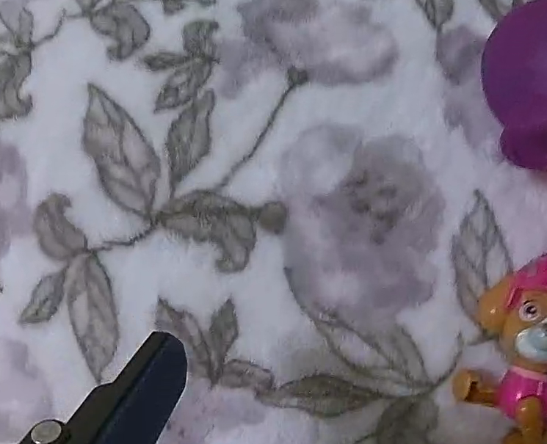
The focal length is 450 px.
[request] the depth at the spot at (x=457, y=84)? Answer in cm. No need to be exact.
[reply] 17 cm
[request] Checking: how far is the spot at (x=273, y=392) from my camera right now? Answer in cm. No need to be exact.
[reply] 15 cm
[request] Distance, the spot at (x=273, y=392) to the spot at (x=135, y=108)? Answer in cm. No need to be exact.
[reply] 12 cm
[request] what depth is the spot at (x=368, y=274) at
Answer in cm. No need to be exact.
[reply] 16 cm
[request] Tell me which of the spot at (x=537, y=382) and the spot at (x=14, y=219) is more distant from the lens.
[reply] the spot at (x=14, y=219)
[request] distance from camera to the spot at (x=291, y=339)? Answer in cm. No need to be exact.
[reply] 15 cm
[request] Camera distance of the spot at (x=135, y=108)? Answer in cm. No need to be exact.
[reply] 17 cm
